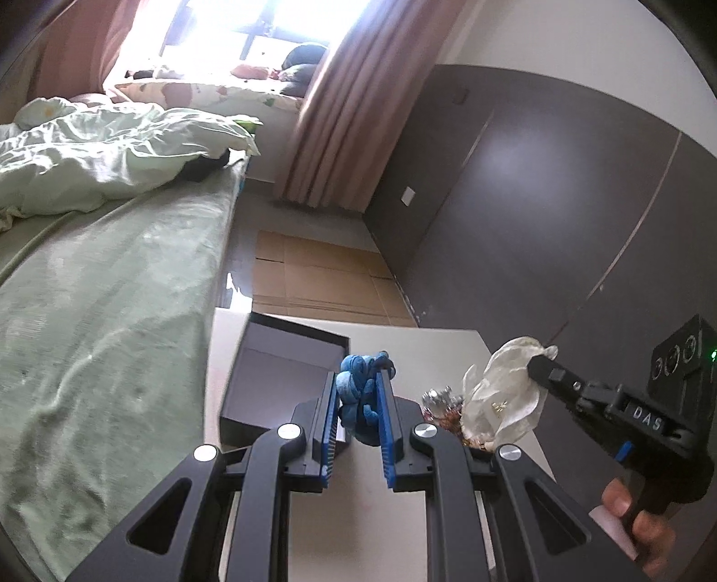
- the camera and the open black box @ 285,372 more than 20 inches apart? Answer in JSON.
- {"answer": false}
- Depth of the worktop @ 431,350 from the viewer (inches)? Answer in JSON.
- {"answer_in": 15.9}
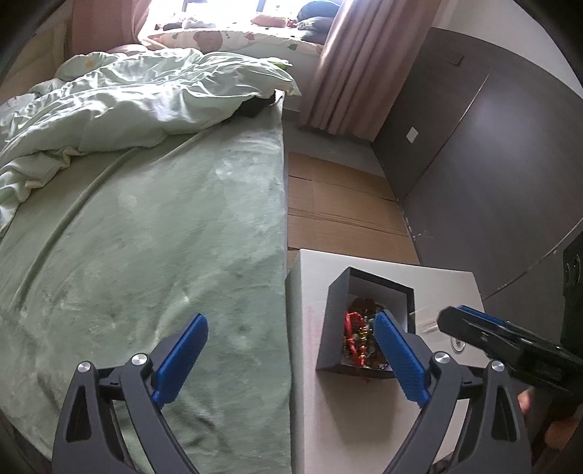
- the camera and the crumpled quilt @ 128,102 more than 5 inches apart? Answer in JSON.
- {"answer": true}
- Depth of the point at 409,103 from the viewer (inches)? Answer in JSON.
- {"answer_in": 43.2}
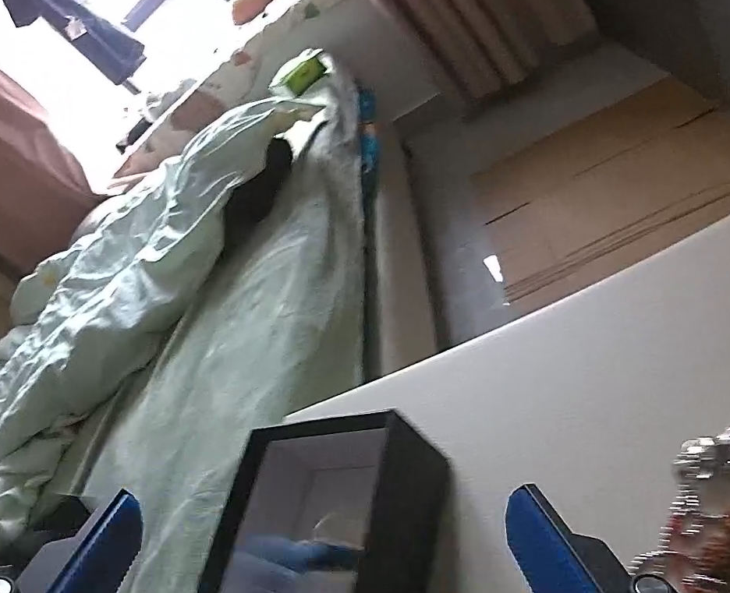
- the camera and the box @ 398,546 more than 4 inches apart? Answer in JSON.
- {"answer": true}
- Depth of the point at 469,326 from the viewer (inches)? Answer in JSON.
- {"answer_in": 37.5}
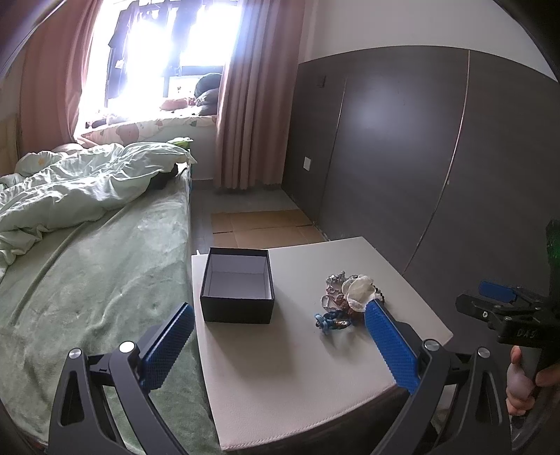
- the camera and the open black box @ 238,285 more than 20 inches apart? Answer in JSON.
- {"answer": false}
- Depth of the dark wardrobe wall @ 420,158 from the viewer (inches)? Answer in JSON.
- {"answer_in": 25.9}
